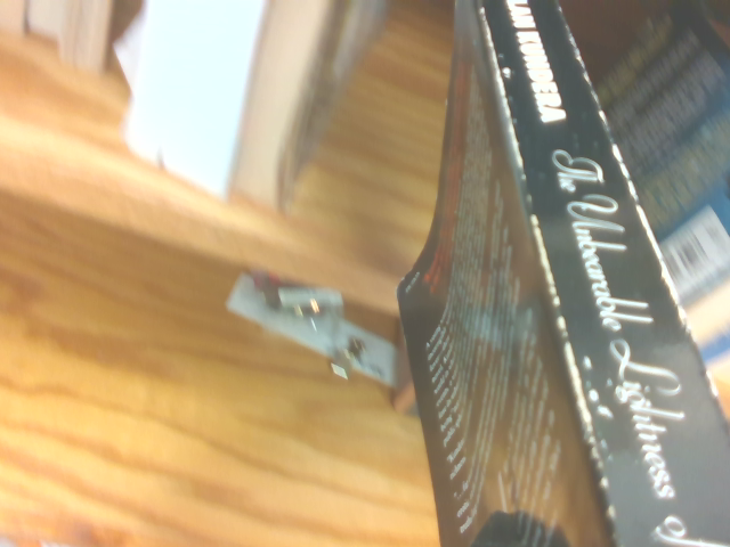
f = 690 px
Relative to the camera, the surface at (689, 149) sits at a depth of 34.7 cm.
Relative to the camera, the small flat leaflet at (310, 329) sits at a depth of 61.1 cm.
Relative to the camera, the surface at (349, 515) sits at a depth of 54.3 cm.
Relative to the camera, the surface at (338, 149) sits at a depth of 32.9 cm.
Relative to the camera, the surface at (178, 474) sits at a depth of 51.2 cm.
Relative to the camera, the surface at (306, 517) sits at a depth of 52.8 cm.
